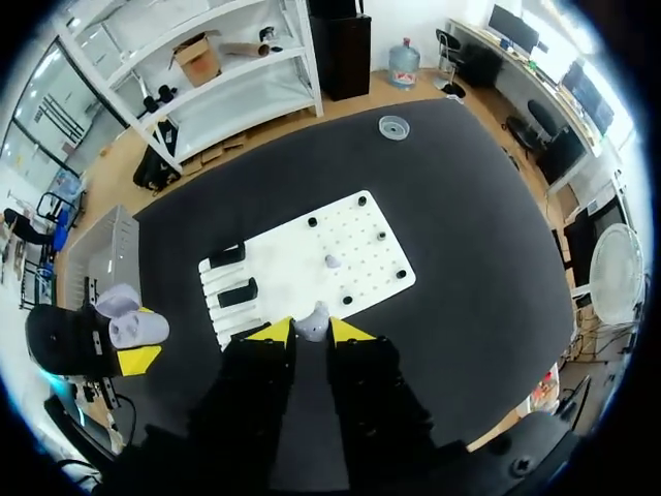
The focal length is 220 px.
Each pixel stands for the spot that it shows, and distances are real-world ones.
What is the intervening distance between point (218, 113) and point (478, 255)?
5.940ft

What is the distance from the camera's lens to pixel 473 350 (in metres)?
0.235

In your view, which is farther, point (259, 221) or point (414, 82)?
point (414, 82)

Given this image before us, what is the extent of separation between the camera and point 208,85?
2.857ft

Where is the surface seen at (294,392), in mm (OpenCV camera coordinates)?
(-32, 208, 249)

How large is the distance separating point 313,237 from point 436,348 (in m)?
0.242

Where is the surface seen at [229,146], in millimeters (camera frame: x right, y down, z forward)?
(-624, -675, 1355)

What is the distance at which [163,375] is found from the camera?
26.4cm

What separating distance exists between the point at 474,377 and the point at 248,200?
47.2cm

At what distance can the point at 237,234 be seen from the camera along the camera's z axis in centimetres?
33.6

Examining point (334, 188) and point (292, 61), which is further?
point (292, 61)

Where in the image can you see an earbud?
[311,322]

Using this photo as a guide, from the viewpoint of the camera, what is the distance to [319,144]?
378 millimetres

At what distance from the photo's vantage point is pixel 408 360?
9.76 inches

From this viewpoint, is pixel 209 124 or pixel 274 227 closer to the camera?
pixel 274 227

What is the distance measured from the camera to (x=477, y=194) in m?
0.311

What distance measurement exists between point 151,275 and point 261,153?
12.82 inches

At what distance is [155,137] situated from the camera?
115.4cm
